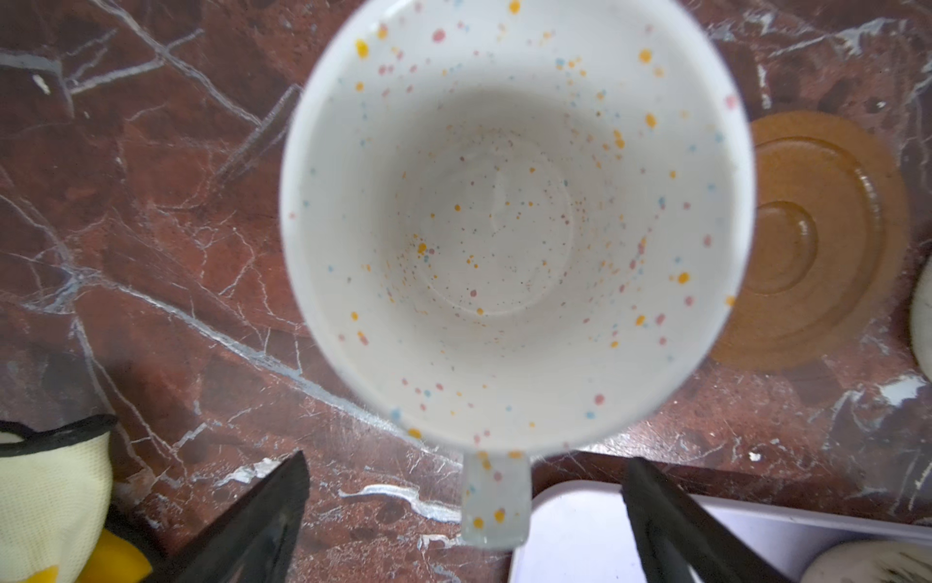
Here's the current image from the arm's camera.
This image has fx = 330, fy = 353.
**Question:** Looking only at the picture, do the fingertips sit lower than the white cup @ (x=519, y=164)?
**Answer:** Yes

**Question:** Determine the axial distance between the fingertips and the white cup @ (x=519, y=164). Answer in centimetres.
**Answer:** 8.7

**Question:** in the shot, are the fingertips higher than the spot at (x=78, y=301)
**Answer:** No

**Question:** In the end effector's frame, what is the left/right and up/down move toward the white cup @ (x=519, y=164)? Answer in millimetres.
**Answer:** 24 right, 70 up

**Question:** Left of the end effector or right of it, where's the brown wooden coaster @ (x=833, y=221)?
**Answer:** right

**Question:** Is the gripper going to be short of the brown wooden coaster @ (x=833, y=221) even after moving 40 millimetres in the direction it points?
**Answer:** Yes

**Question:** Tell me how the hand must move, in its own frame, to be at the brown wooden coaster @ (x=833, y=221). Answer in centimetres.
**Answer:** 16.8 right, 4.7 up, 8.3 forward

